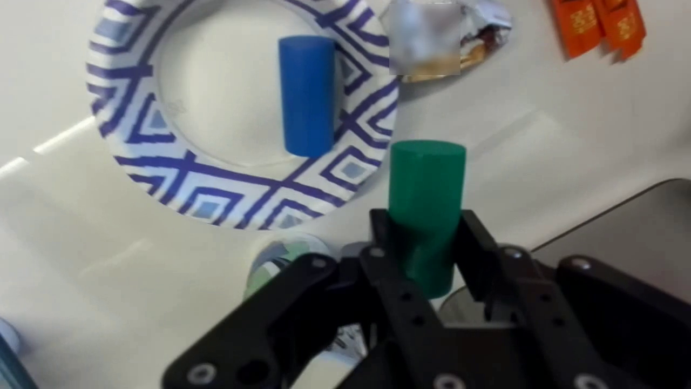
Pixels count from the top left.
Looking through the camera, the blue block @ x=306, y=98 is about 21 centimetres away.
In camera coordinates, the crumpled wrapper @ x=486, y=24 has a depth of 19 centimetres.
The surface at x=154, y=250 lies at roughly 28 centimetres from the camera.
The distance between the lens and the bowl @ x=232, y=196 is 24 centimetres.
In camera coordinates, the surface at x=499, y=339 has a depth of 9 centimetres.
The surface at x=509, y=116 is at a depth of 26 centimetres.
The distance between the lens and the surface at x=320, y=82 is 21 centimetres.
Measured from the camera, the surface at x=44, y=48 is 20 centimetres away.
